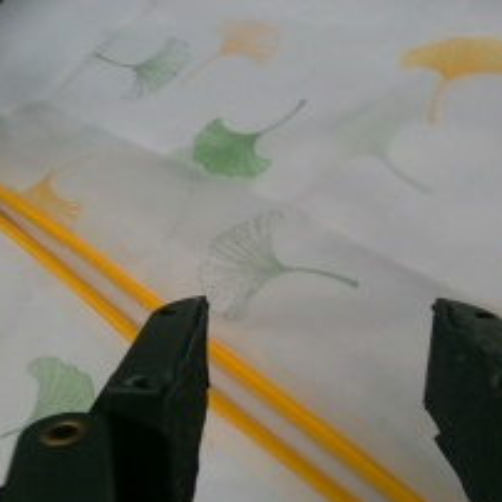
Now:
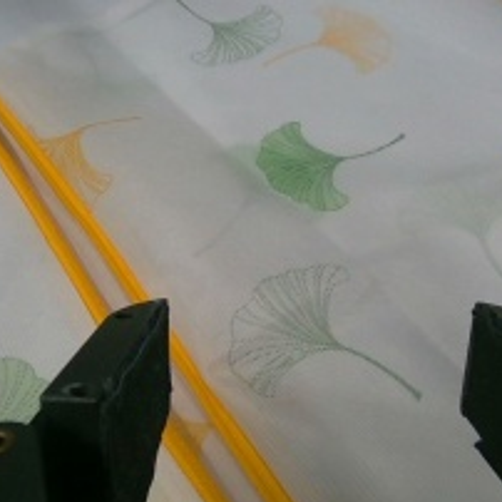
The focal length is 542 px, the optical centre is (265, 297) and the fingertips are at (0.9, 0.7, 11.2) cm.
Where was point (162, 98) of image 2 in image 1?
[107, 134]
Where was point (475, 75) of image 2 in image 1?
[351, 36]
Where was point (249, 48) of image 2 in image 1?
[167, 75]
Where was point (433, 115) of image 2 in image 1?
[324, 77]
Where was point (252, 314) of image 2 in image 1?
[213, 266]
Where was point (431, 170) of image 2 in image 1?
[331, 119]
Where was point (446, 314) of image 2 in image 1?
[364, 220]
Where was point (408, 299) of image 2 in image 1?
[333, 218]
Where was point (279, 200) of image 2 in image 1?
[217, 179]
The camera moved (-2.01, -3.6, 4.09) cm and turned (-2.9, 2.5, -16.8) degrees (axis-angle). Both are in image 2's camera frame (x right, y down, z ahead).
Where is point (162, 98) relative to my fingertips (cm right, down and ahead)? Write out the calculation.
Same point in image 1: (107, 134)
Lens distortion: small
Without the rotation = (107, 134) rotated by (2.9, -2.5, 16.8) degrees = (138, 58)
Shift in y = 58 − 98 = -40 px
Pixels from centre = 58 − 297 = -239 px
Depth = (focal length × move down − pixels from centre × move ahead) ÷ shift = (542 × (-3.6) − (-239) × 4.09) ÷ (-40) = (-1951.2 − (-977.51)) ÷ (-40) = -973.69 ÷ (-40) = 24.3 cm
Right of the camera = (x − centre x) × depth ÷ focal length = (162 − 265) × 24.3 ÷ 542 = -4.6 cm
Down from the camera = (y − centre y) × depth ÷ focal length = (98 − 297) × 24.3 ÷ 542 = -8.9 cm
From the fingertips = (right, down, depth) − fingertips = (-4.6, -8.9, 24.3) − (0.9, 0.7, 11.2) = (-5.5, -9.6, 13.1) cm
Is that point where the fingertips would close? no
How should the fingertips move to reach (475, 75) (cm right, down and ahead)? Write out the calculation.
Same point in image 1: (351, 36)
Lens distortion: small
Without the rotation = (351, 36) rotated by (2.9, -2.5, 16.8) degrees = (406, 38)
Shift in x = 406 − 475 = -69 px
Pixels from centre = 406 − 265 = 141 px
Depth = (focal length × move right − pixels from centre × move ahead) ÷ shift = (542 × (-2.01) − 141 × 4.09) ÷ (-69) = (-1089.42 − 576.69) ÷ (-69) = -1666.11 ÷ (-69) = 24.1 cm
Right of the camera ≈ 9.5 cm
Down from the camera ≈ -10.0 cm
From the fingertips = (right, down, depth) − fingertips = (9.5, -10.0, 24.1) − (0.9, 0.7, 11.2) = (8.6, -10.7, 12.9) cm
Is that point where the fingertips would close? no
